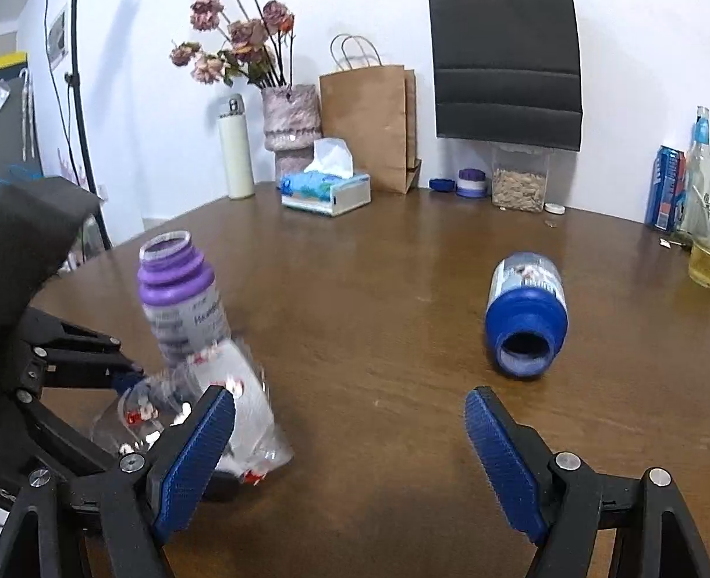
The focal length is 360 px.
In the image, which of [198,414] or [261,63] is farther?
[261,63]

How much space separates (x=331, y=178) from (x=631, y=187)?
589 millimetres

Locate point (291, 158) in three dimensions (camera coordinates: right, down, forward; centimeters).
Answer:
(-14.0, -28.7, 74.6)

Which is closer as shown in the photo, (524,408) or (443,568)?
(443,568)

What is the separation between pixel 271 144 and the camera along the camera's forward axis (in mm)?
729

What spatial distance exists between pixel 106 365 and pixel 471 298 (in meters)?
0.31

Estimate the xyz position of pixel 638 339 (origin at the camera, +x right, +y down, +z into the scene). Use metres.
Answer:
(0.262, 0.046, 0.253)

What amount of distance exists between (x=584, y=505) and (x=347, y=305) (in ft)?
0.95

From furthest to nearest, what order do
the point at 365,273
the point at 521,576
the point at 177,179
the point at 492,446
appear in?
the point at 177,179 > the point at 365,273 > the point at 521,576 > the point at 492,446

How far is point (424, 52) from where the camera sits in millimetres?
601

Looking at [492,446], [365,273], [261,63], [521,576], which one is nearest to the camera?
[492,446]

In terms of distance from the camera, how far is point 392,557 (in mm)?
134

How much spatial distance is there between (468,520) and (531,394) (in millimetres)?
107

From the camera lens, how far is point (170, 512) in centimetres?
6.0

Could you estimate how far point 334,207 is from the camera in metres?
0.57

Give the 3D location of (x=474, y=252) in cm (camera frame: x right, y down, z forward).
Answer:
(15.0, -4.7, 43.2)

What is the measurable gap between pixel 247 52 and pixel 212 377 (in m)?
0.67

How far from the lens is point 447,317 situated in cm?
30.9

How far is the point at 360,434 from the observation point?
0.675 feet

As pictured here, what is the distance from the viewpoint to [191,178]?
1076 mm

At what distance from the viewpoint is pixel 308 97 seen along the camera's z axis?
687 mm

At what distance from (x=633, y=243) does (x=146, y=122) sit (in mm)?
1468

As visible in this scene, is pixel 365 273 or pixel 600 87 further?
pixel 600 87
